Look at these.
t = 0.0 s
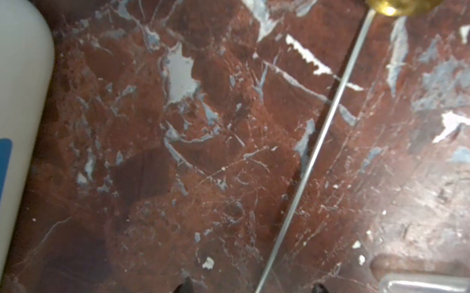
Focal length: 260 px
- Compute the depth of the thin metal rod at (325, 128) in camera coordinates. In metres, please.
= 0.09
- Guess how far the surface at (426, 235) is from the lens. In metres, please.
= 0.09
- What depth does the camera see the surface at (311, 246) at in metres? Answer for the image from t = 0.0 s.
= 0.10
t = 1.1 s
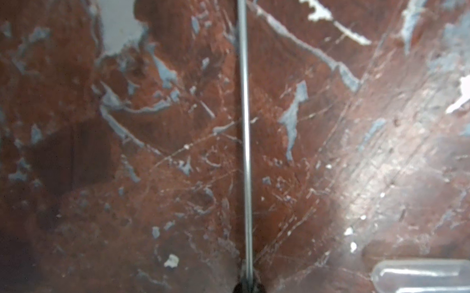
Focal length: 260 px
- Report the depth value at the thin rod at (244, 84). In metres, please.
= 0.07
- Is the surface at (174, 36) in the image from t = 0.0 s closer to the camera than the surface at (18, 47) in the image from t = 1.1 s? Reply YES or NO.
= NO
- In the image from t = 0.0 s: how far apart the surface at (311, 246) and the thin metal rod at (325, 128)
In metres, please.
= 0.05
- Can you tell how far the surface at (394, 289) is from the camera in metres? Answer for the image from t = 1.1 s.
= 0.09
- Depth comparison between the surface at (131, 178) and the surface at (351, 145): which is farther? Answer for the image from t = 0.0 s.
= surface at (131, 178)
